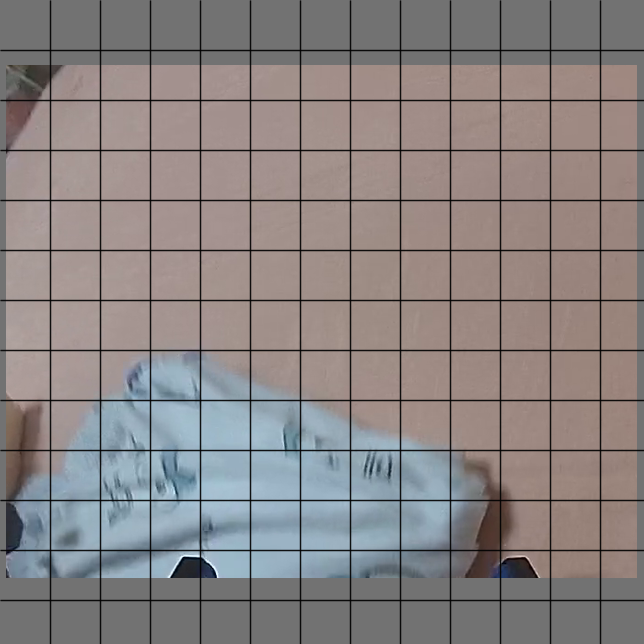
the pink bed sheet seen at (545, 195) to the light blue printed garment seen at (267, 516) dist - 16.3 cm
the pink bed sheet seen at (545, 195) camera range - 21.4 cm
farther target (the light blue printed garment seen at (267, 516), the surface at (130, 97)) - the surface at (130, 97)
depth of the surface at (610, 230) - 18.9 cm
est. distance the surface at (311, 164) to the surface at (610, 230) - 18.8 cm
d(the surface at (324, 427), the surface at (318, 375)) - 6.5 cm
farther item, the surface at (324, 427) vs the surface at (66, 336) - the surface at (66, 336)
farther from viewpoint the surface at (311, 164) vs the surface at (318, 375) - the surface at (311, 164)
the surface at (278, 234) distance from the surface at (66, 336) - 24.6 cm
